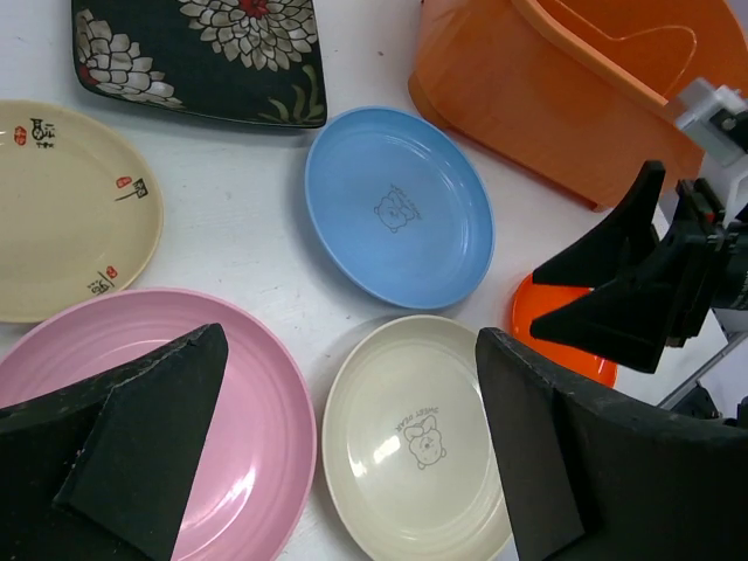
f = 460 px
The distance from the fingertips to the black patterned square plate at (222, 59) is 33.9 centimetres.
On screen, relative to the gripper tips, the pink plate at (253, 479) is lower.
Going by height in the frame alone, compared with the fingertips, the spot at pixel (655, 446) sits lower.
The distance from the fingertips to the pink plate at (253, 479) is 21.3 centimetres.
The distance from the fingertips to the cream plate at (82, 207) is 25.6 centimetres.
